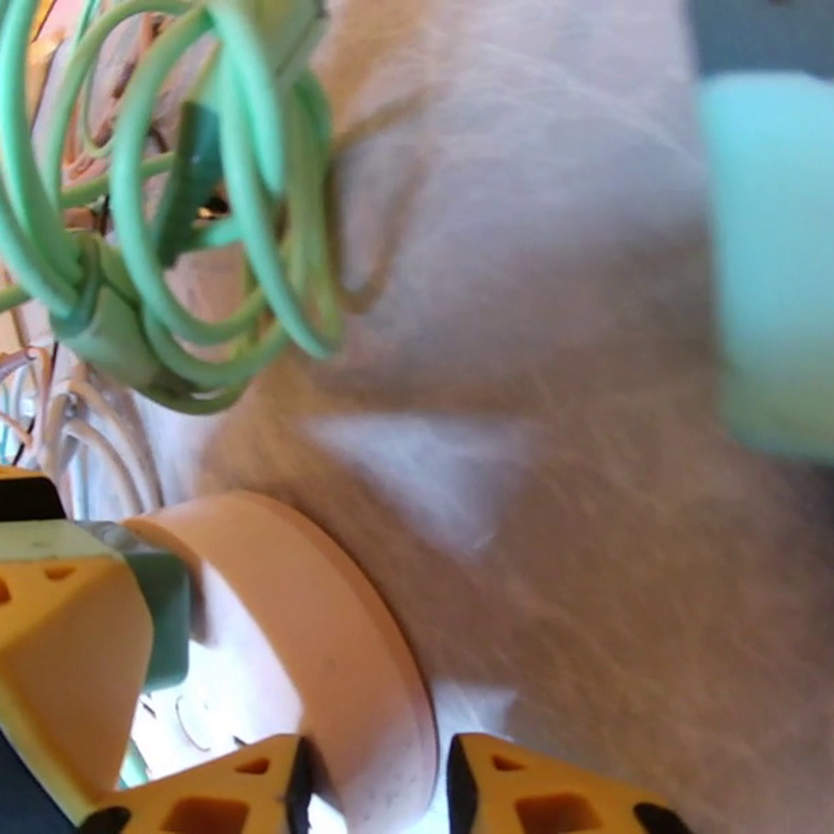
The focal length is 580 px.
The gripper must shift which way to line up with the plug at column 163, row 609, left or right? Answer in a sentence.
Relative to the gripper, the plug at column 163, row 609 is on the left.
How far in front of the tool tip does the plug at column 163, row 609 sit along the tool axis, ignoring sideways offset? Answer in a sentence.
The fingertips would draw level with the plug at column 163, row 609 after a forward move of 12 millimetres.
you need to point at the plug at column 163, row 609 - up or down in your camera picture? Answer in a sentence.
As shown by the wrist cam, the gripper reaches the plug at column 163, row 609 in aim by moving up.
